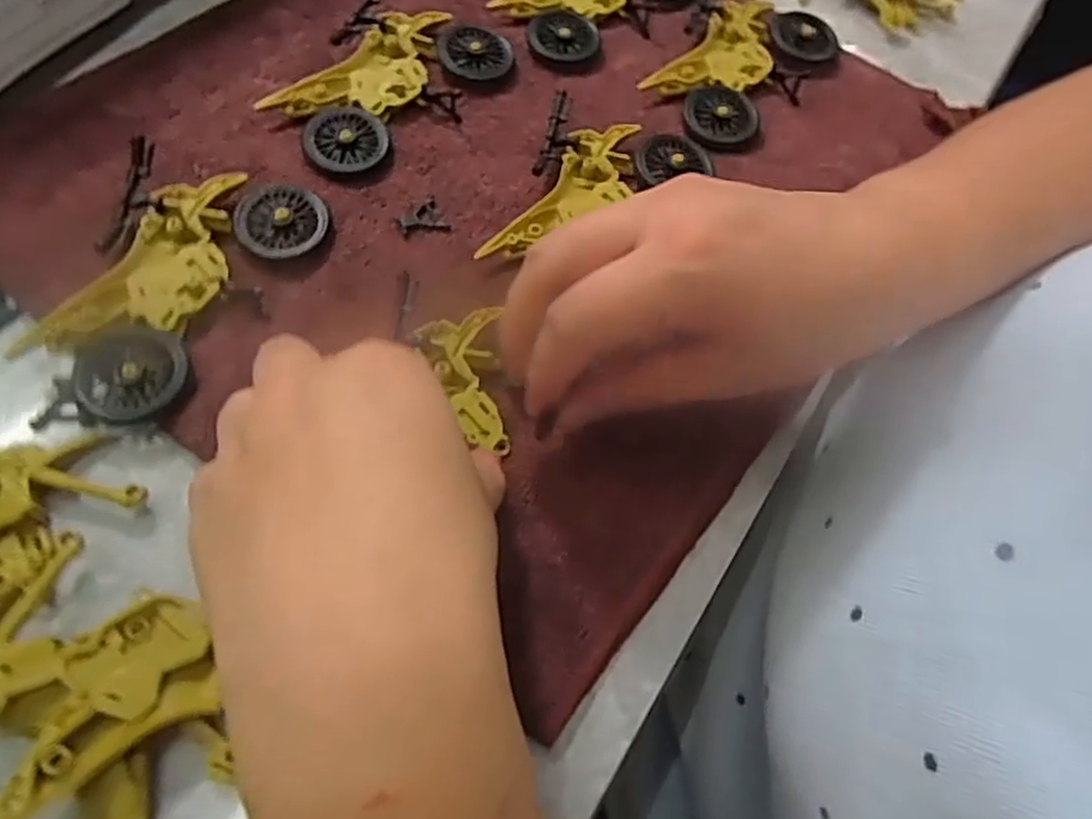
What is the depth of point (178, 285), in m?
0.270
